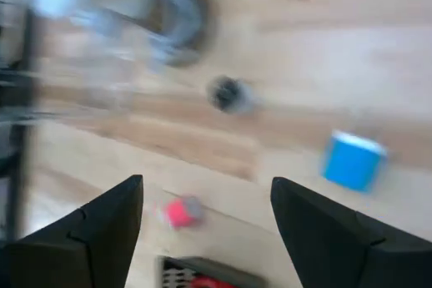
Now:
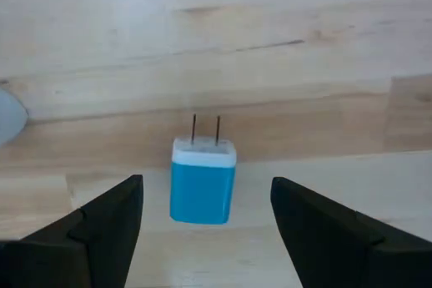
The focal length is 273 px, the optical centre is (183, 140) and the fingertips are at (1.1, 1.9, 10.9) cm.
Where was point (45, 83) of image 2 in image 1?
[271, 86]
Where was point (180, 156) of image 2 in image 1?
[338, 132]
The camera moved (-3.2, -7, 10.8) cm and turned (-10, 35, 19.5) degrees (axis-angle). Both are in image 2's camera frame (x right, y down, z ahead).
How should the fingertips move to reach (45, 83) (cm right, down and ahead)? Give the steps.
In image 1: (271, 86)
Lens distortion: small
Corrected for the turn = (271, 86) rotated by (10, -35, -19.5) degrees = (67, 34)
Shift in y = 34 - 83 = -49 px
Pixels from centre = 34 - 140 = -106 px
Depth = (focal length * move down - pixels from centre * move ahead) / shift = (273 * (-7) - (-106) * 10.8) / (-49) = (-1911 - (-1144.8)) / (-49) = -766.2 / (-49) = 15.6 cm
Right of the camera = (x - centre x) * depth / focal length = (45 - 183) * 15.6 / 273 = -7.9 cm
Down from the camera = (y - centre y) * depth / focal length = (83 - 140) * 15.6 / 273 = -3.3 cm
From the fingertips = (right, down, depth) - fingertips = (-7.9, -3.3, 15.6) - (1.1, 1.9, 10.9) = (-9.0, -5.2, 4.7) cm
Between the fingers? no
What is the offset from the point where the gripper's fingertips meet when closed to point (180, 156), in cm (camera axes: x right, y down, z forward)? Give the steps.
In image 1: (338, 132)
Lens distortion: small
Corrected for the turn = (338, 132) rotated by (10, -35, -19.5) degrees = (143, 67)
Shift in y = 67 - 156 = -89 px
Pixels from centre = 67 - 140 = -73 px
Depth = (focal length * move down - pixels from centre * move ahead) / shift = (273 * (-7) - (-73) * 10.8) / (-89) = (-1911 - (-788.4)) / (-89) = -1122.6 / (-89) = 12.6 cm
Right of the camera = (x - centre x) * depth / focal length = (180 - 183) * 12.6 / 273 = -0.1 cm
Down from the camera = (y - centre y) * depth / focal length = (156 - 140) * 12.6 / 273 = 0.7 cm
From the fingertips = (right, down, depth) - fingertips = (-0.1, 0.7, 12.6) - (1.1, 1.9, 10.9) = (-1.2, -1.2, 1.7) cm
Between the fingers? no
